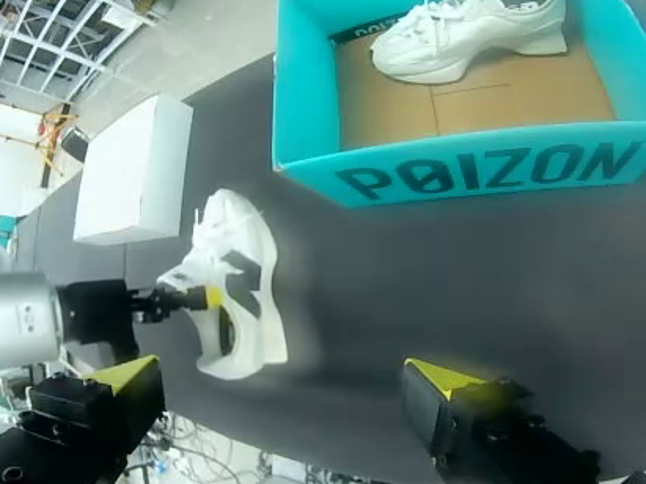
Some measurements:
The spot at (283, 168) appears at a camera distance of 31 cm.
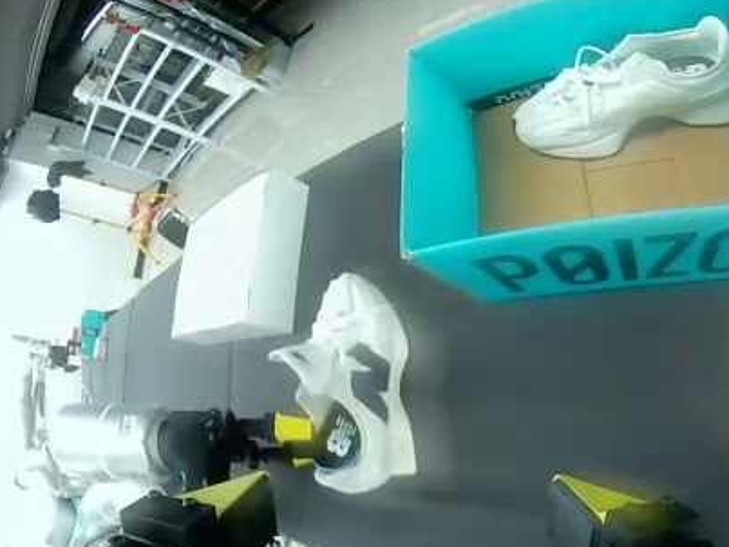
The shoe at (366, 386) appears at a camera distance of 44 cm.
